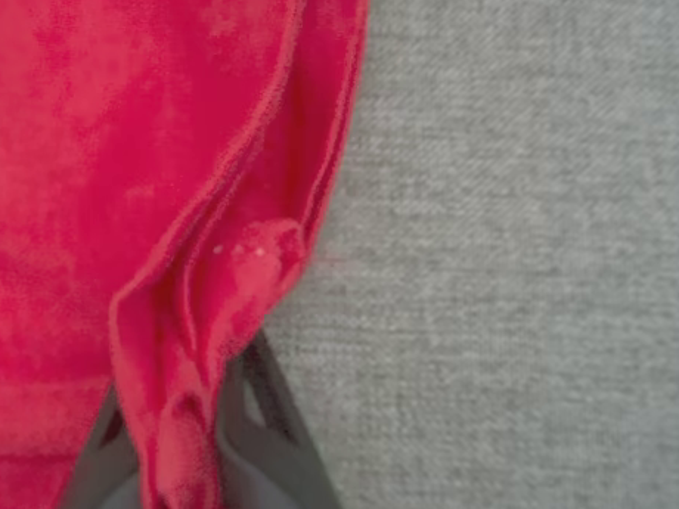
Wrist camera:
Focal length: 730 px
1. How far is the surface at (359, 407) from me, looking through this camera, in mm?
I'd estimate 98 millimeters.
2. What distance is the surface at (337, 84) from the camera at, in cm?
About 9.8 centimeters.
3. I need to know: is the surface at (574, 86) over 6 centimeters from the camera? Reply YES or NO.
YES
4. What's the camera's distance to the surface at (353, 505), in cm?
It's about 9.4 centimeters away.
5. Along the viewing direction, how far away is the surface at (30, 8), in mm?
Roughly 96 millimeters from the viewpoint.
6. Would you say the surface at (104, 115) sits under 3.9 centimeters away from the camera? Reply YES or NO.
NO
